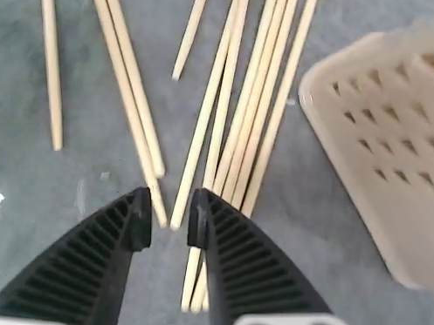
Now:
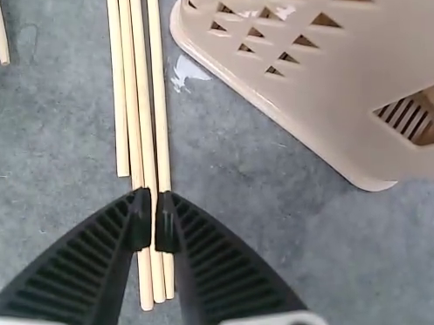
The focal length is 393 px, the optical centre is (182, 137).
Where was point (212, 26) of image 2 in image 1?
[344, 114]
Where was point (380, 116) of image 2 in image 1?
out of view
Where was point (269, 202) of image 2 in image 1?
[319, 260]
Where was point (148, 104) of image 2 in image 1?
[256, 144]
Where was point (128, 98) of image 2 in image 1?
[243, 133]
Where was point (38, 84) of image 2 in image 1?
[176, 93]
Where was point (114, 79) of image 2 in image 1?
[238, 113]
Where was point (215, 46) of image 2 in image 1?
[337, 127]
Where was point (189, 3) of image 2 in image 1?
[335, 89]
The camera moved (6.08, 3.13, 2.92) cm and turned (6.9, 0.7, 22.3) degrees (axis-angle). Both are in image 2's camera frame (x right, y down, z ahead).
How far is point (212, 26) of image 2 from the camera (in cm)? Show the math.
In image 1: (344, 114)
Lens distortion: small
Without the rotation = (344, 114) rotated by (-6.9, -0.7, -22.3) degrees = (326, 102)
Parallax in x = 326 − 212 = 114 px
Pixels from centre = 326 − 182 = 144 px
Depth = (focal length × move right − pixels from centre × move ahead) ÷ parallax = (393 × 6.08 − 144 × 2.92) ÷ 114 = (2389.44 − 420.48) ÷ 114 = 1968.96 ÷ 114 = 17.3 cm
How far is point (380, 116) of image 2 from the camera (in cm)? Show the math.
In image 1: out of view, so can't triangulate
Depth ≈ 14.8 cm
